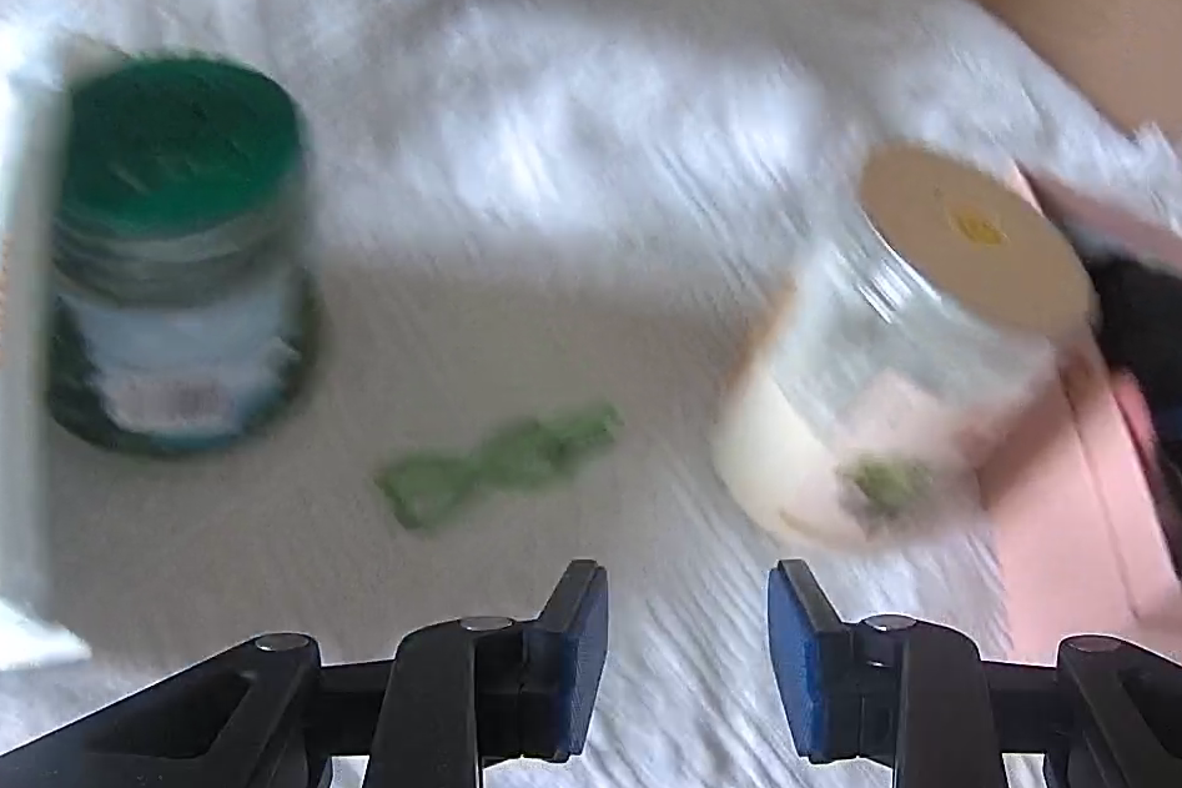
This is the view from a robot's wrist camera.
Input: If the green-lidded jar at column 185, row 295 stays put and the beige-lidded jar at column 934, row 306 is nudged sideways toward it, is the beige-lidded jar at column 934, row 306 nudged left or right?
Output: left
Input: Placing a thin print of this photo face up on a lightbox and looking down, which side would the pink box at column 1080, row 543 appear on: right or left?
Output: right
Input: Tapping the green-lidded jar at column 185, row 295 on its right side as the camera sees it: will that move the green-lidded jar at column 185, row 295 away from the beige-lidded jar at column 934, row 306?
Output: yes
